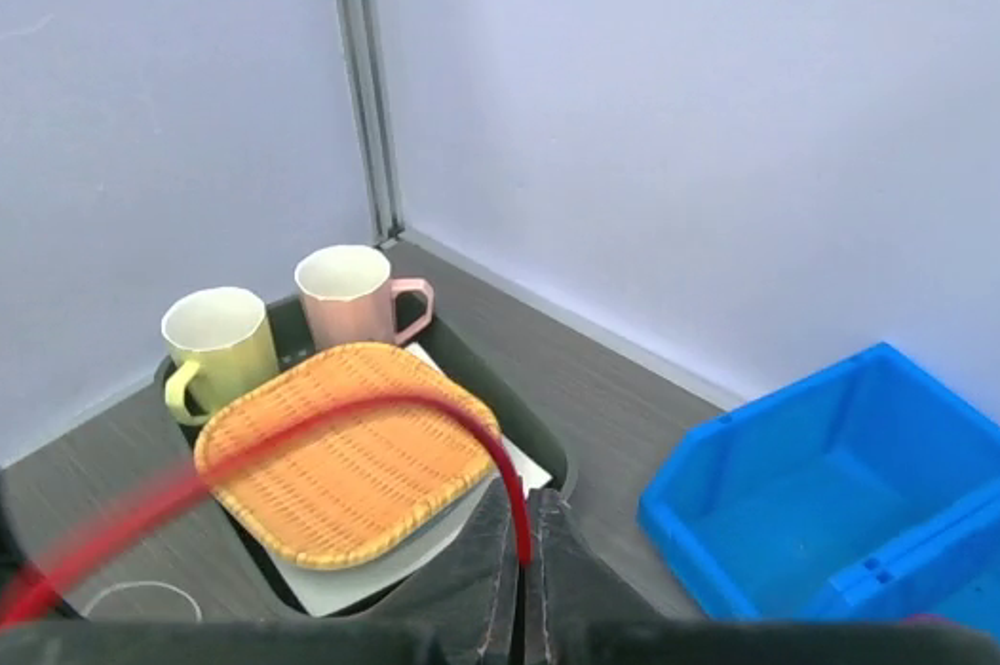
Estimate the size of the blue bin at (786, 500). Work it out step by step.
Real span ≈ 24.8 cm
Opposite edges: (676, 572), (953, 395)
Span in pixels = √((953 - 676)² + (572 - 395)²) = 329 px
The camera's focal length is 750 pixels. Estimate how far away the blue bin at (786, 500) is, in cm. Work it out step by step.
Distance from the camera = focal length · real span / span in pixels = 750 · 24.8 / 329 = 56.5 cm
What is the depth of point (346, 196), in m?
0.88
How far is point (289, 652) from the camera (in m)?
0.03
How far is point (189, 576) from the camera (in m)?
0.57
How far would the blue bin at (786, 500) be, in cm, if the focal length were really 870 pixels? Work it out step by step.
Distance from the camera = focal length · real span / span in pixels = 870 · 24.8 / 329 = 65.6 cm
